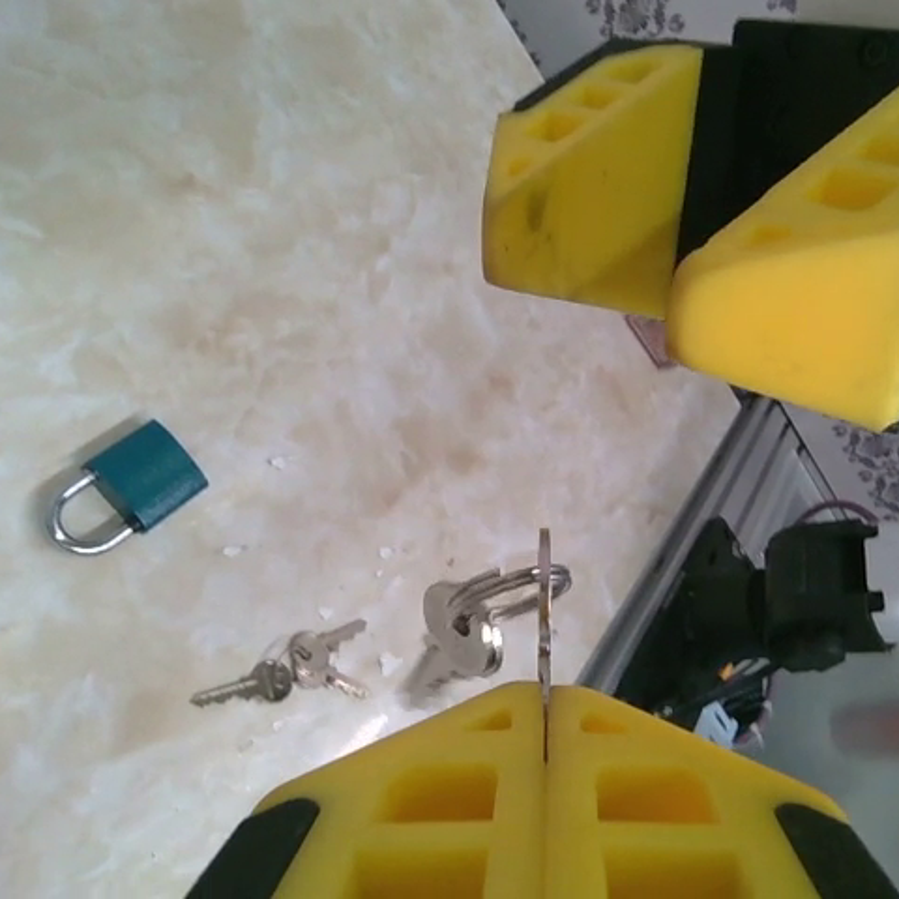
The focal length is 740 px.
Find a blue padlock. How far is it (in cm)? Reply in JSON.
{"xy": [147, 476], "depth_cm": 30.6}
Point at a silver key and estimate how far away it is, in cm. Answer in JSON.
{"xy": [272, 678], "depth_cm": 33.2}
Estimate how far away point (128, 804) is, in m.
0.281
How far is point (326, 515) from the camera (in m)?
0.377
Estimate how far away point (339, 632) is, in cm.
36.2
